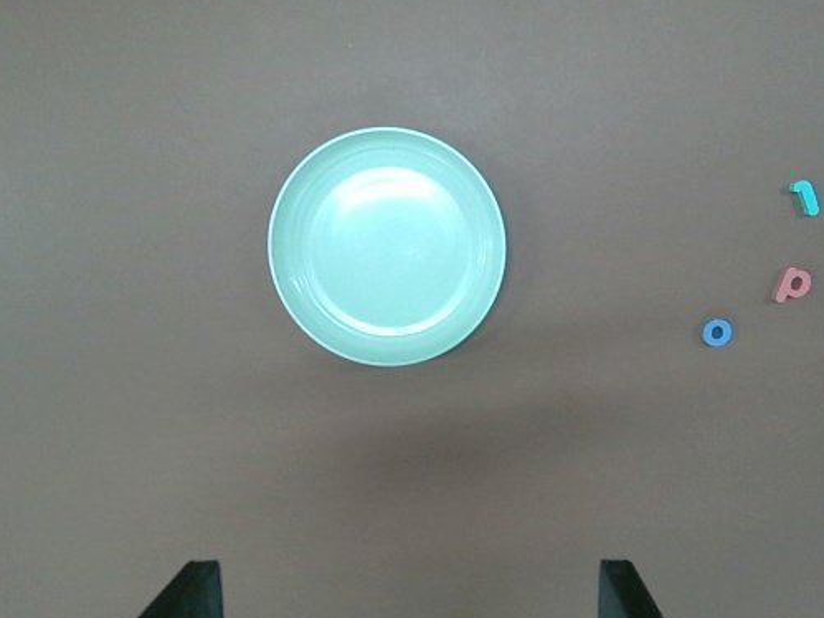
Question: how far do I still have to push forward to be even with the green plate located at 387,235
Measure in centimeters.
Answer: 39.4

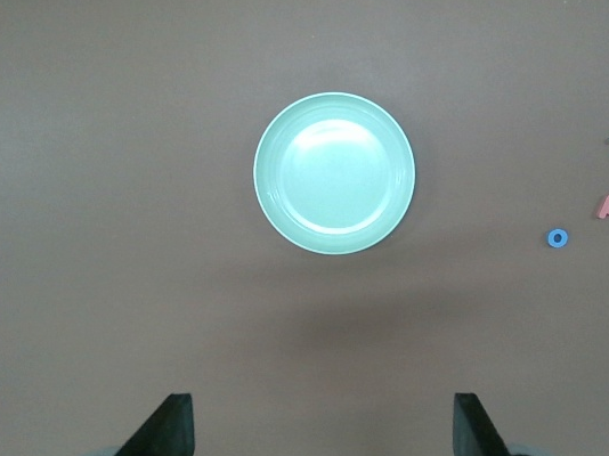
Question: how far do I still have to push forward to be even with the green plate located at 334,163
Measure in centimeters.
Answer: 40.5

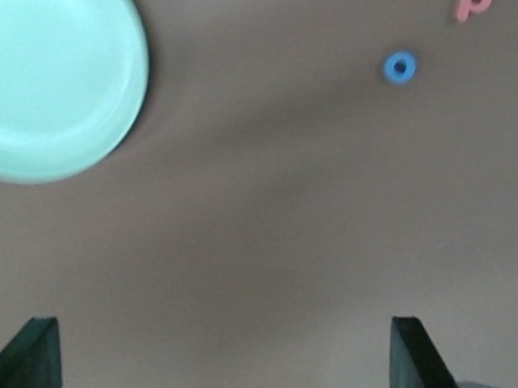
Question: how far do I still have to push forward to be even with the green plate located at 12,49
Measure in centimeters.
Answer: 28.3

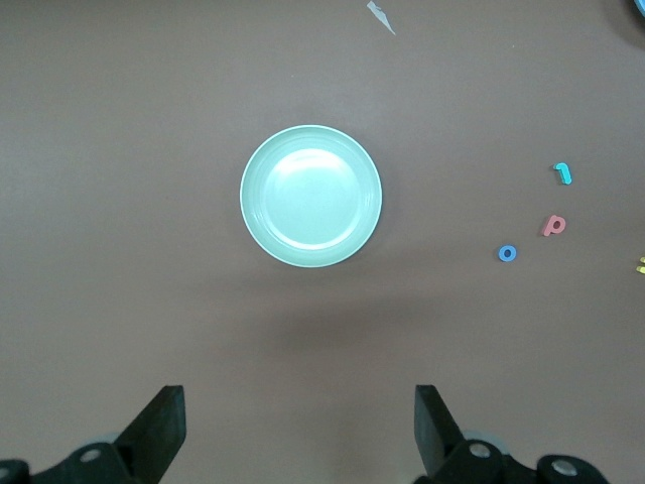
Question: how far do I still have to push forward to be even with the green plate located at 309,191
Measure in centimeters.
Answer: 40.7

